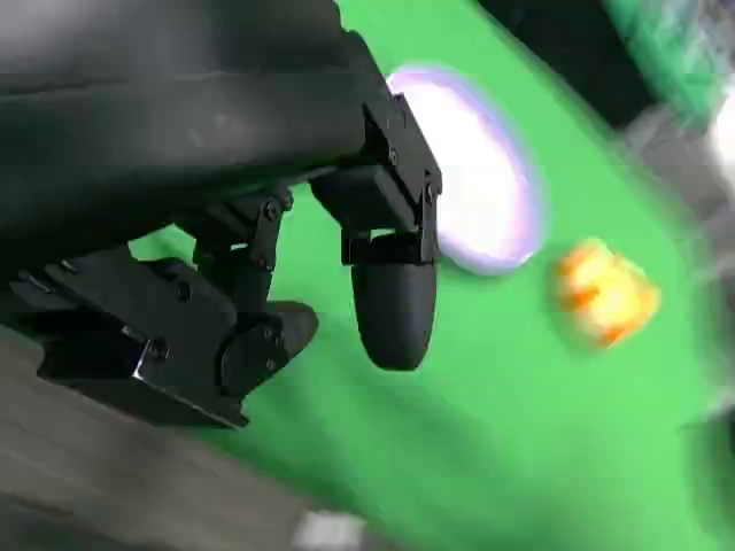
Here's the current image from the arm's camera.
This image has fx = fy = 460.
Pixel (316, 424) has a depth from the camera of 25.8 cm.
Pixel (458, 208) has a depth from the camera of 41.6 cm.
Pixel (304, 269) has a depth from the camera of 28.7 cm.
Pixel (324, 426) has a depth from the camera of 26.1 cm.
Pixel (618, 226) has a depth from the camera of 69.9 cm.
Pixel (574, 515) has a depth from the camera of 39.2 cm.
